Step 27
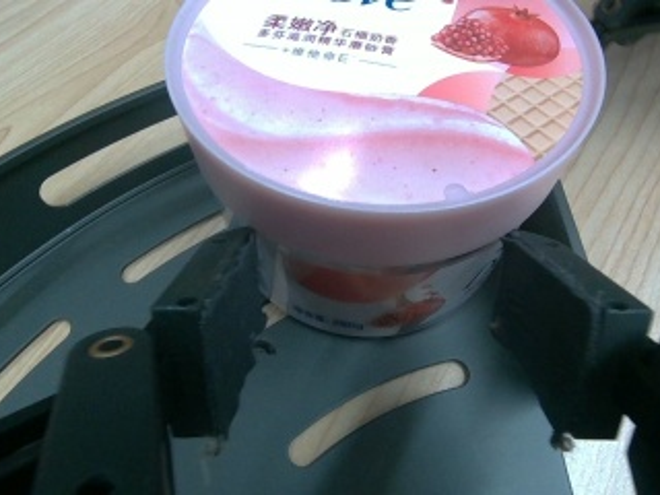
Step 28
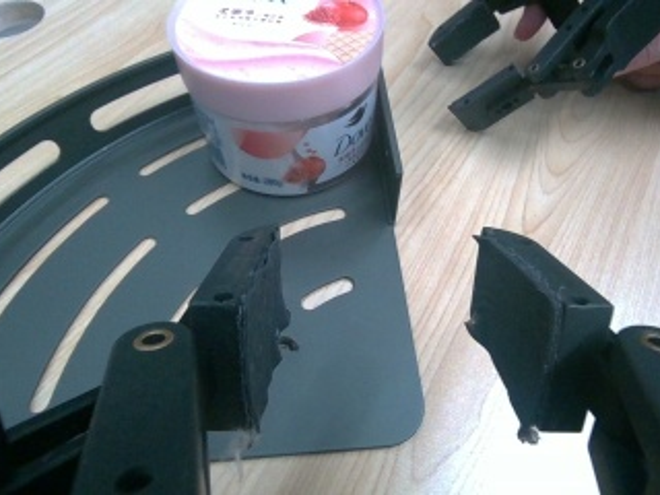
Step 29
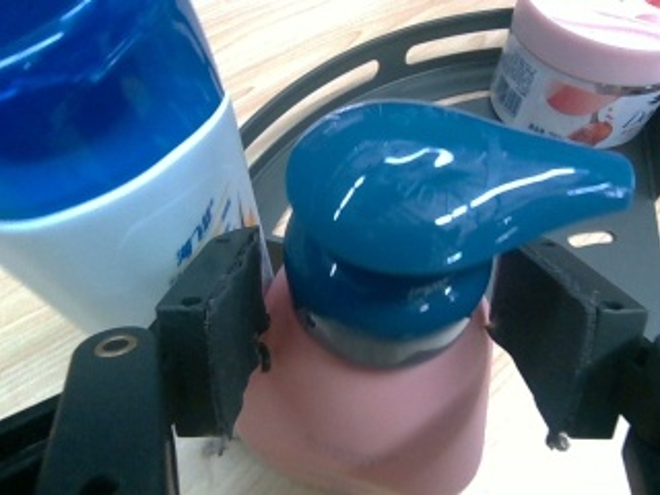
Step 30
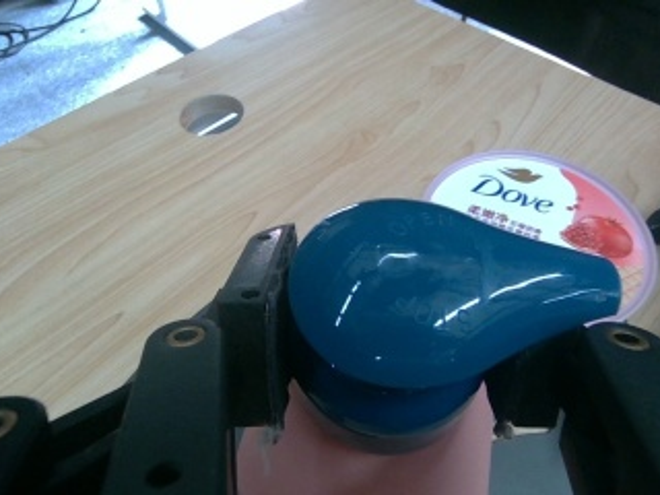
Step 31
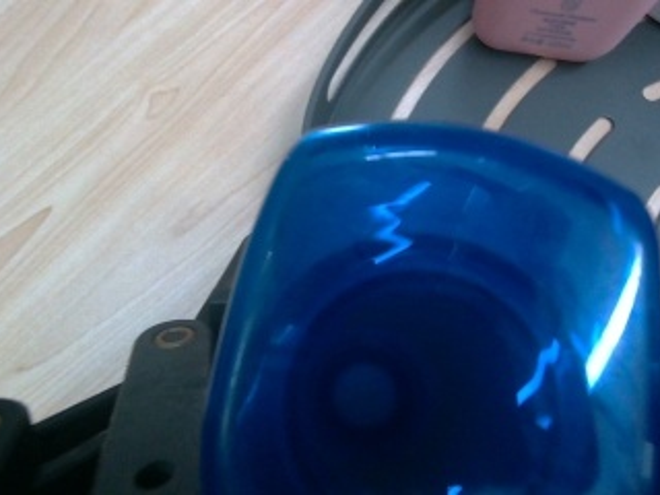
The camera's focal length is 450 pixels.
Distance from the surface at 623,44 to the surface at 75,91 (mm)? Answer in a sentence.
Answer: It comes to 275 mm.
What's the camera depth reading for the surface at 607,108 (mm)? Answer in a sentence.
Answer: It's roughly 208 mm from the lens.
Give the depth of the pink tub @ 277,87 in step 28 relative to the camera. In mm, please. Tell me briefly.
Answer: Somewhere near 177 mm.
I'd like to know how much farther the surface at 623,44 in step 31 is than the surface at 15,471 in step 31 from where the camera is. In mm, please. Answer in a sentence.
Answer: I'd say 158 mm.
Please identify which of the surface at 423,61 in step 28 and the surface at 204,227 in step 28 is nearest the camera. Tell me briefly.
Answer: Closer: the surface at 204,227 in step 28
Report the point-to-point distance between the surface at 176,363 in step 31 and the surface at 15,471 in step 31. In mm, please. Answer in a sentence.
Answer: I'd say 23 mm.
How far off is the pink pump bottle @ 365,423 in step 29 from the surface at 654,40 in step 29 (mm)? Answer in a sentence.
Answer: That's roughly 224 mm.
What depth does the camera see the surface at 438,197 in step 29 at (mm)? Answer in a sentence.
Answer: It's roughly 54 mm from the lens.
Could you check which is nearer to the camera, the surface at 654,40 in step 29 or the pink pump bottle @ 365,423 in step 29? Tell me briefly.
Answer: the pink pump bottle @ 365,423 in step 29
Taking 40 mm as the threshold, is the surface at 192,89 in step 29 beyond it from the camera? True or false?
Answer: True.
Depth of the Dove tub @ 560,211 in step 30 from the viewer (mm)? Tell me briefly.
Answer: About 190 mm.
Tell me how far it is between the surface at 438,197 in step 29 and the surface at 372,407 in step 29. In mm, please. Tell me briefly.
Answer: Roughly 65 mm.
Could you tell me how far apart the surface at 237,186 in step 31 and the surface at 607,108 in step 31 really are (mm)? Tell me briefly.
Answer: Straight line: 179 mm.
